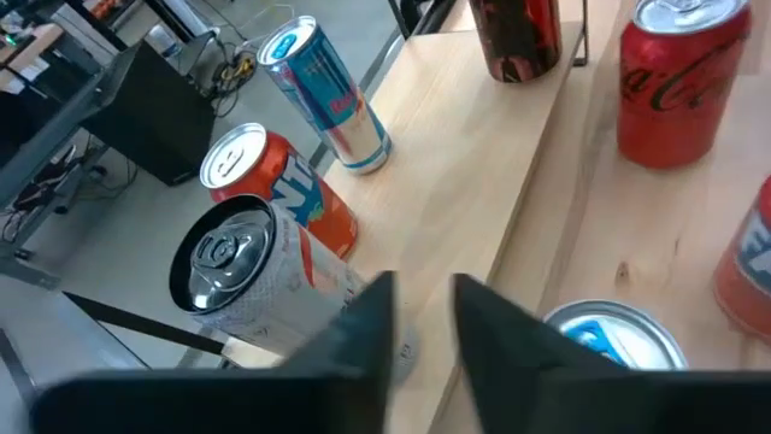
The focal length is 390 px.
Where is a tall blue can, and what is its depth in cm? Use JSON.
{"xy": [298, 58], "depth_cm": 27.7}
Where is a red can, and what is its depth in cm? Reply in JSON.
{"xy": [683, 36], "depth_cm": 21.6}
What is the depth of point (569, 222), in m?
0.314
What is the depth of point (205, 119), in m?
2.426
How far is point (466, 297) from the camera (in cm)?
8.7
